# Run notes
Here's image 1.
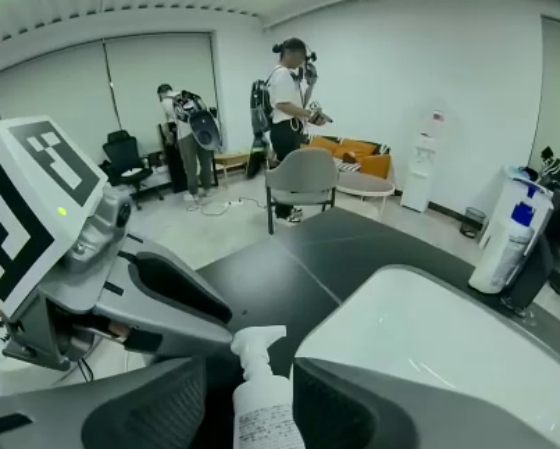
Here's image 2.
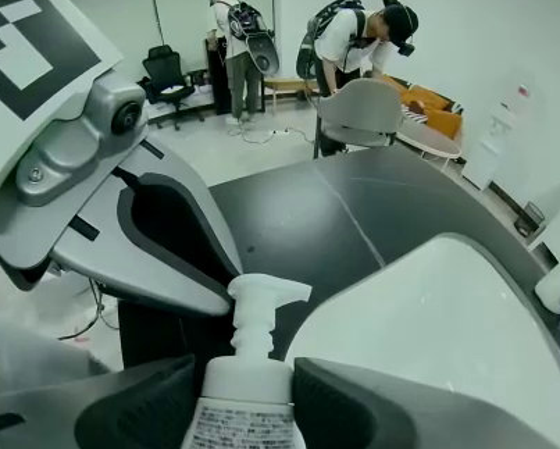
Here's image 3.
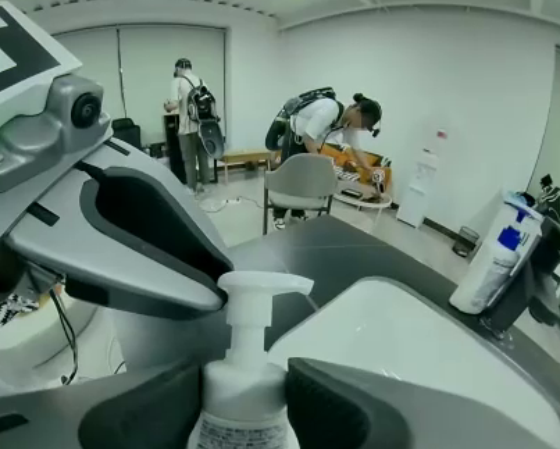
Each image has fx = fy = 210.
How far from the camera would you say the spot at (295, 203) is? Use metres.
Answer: 1.53 metres
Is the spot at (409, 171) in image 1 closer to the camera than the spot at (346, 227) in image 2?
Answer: no
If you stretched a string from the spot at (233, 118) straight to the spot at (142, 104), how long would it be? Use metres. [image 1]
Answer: 1.60 metres
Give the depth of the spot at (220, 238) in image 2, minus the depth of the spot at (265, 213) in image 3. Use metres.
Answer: -1.72 metres
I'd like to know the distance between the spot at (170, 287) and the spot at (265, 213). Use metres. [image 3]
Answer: 1.78 metres
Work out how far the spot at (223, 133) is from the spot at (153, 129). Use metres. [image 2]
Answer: 1.10 metres
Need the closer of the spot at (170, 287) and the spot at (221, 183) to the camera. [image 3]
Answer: the spot at (170, 287)
